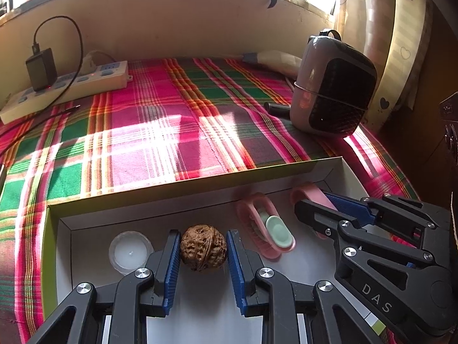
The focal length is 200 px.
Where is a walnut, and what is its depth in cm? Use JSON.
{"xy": [202, 244], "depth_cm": 10.4}
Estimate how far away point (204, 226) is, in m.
0.115
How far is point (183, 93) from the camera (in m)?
0.258
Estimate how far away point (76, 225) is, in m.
0.116
